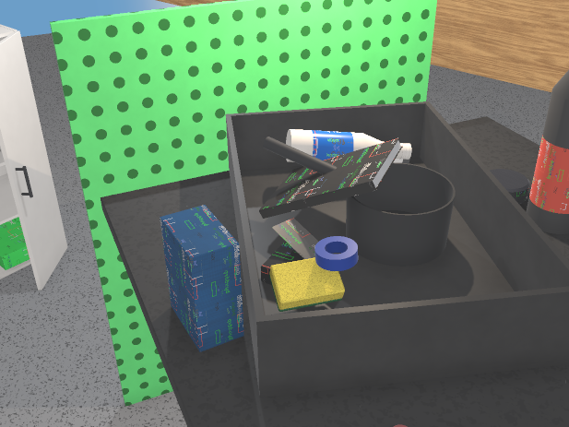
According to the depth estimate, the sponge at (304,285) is 35 inches from the camera.
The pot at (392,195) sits 44 inches from the camera.
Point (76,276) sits 92 inches from the camera.
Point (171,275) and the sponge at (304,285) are 7 inches apart.
